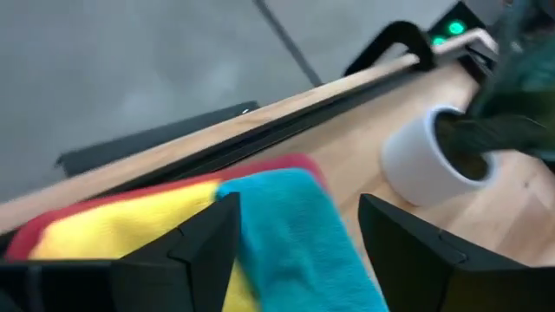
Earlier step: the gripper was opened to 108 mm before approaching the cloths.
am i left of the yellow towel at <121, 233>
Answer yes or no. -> no
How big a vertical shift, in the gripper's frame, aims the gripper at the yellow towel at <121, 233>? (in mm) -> down: 33 millimeters
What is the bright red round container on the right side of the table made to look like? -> The container is white, not red.
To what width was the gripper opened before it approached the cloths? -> The gripper was opened to 108 mm.
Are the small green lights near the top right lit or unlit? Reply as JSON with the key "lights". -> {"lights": "lit"}
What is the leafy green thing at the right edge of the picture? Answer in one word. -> Plant
